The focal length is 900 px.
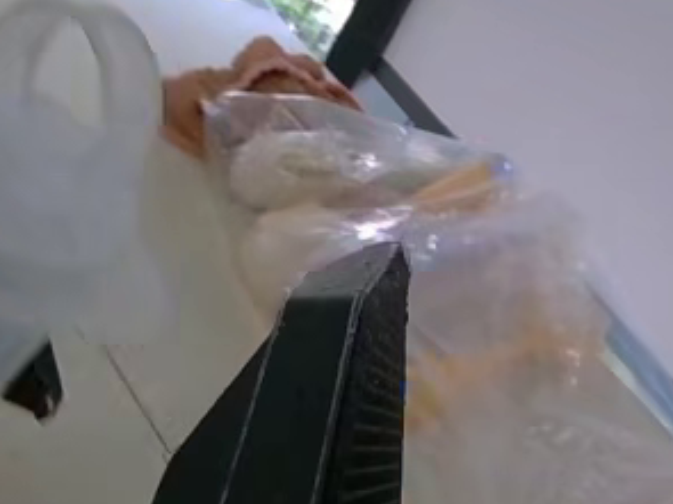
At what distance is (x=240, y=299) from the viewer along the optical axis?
1.787ft

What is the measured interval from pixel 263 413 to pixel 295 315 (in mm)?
11

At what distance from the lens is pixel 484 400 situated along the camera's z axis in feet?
1.612

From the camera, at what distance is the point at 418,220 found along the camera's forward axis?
0.559m

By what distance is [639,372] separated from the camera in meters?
0.720

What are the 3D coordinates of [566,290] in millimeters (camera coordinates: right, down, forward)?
(151, 25, 580)

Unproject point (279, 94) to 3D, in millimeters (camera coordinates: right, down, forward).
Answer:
(-34, -99, 573)

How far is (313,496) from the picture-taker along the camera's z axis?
6.3cm

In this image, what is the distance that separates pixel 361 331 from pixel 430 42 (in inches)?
34.00

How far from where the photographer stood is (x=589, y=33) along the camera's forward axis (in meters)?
0.778

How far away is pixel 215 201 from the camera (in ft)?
1.872

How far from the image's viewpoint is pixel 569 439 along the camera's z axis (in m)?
0.472

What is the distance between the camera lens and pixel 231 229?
1.811ft

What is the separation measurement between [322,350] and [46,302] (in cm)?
11.1

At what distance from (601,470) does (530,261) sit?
16.8 centimetres

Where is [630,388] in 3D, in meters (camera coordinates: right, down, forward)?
(0.242, 0.113, 0.722)

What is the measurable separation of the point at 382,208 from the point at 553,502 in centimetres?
21.5
